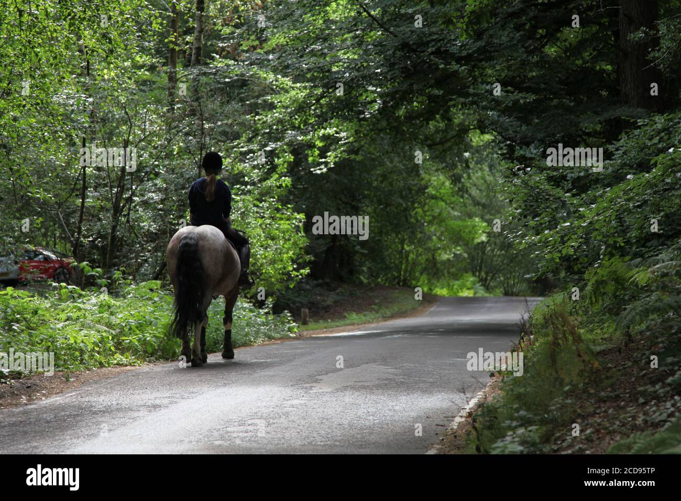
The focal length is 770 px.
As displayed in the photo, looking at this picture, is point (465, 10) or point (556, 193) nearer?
point (556, 193)

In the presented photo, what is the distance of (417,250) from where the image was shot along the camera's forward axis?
165 ft

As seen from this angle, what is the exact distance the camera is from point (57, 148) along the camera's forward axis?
16953 mm

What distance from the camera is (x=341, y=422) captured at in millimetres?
7609

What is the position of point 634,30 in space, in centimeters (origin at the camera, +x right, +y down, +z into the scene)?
(686, -513, 1802)

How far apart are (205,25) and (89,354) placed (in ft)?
69.7

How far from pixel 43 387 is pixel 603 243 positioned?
7.88 meters

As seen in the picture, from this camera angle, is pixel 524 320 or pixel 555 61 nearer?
pixel 524 320

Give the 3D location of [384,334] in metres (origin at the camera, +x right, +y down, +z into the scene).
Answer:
(1.27, 2.39, 22.11)

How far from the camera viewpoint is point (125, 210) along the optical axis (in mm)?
22750

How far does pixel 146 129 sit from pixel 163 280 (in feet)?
14.4

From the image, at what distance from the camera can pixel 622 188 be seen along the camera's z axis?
921 cm

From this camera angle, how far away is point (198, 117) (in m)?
22.8

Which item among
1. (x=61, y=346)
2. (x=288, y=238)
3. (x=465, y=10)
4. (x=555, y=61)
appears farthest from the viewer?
(x=288, y=238)

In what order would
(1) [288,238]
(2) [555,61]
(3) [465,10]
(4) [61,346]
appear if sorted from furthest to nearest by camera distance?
(1) [288,238]
(2) [555,61]
(3) [465,10]
(4) [61,346]

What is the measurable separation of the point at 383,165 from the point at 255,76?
10486 millimetres

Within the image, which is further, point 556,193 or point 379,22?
point 379,22

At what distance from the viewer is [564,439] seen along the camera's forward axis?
6328 mm

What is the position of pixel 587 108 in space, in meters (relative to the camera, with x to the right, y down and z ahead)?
(5.92, -3.40, 18.50)

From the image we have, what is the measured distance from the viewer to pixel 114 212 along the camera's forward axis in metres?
21.8

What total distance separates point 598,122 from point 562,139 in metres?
1.17

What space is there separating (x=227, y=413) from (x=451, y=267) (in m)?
49.7

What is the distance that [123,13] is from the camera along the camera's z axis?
57.9 feet
